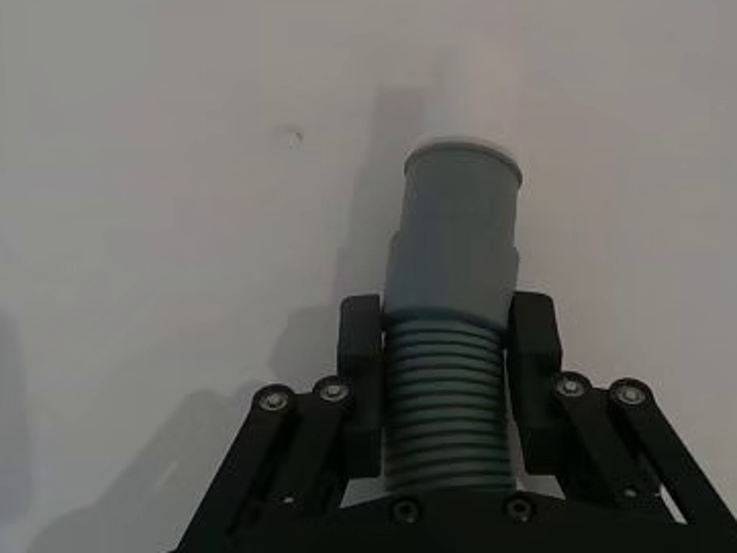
How far from the camera would you say the spot at pixel (x=290, y=9) is, in cm? No need to be exact.
Answer: 20 cm.
I need to know which of the spot at pixel (x=462, y=449) and the spot at pixel (x=715, y=223) is farther from the camera.
Answer: The spot at pixel (x=715, y=223).
If you measured from the camera, would the spot at pixel (x=329, y=409) or the spot at pixel (x=621, y=80) be closer?
Answer: The spot at pixel (x=329, y=409).
What's the spatial distance between the spot at pixel (x=180, y=64) and the spot at pixel (x=80, y=249), in cm? No need to be exact.
Answer: 5 cm.
depth from camera for the spot at pixel (x=180, y=64)
(in cm) No need to be exact.
Answer: 20 cm.
The spot at pixel (x=80, y=249) closer than 27 cm to the lens? (Y/N)
Answer: Y.
